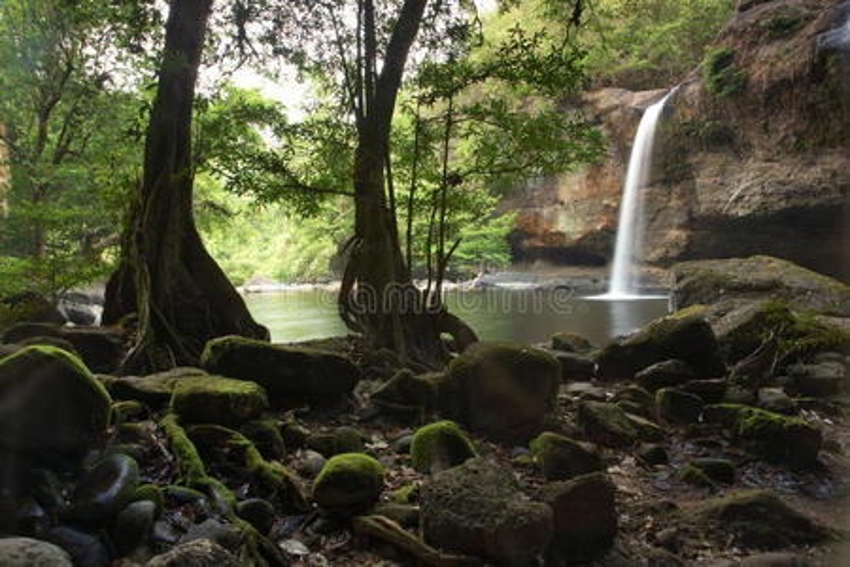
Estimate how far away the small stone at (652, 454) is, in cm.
416.4
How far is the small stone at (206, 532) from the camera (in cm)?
229.9
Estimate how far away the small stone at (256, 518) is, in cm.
264.3
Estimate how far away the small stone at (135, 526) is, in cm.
225.7
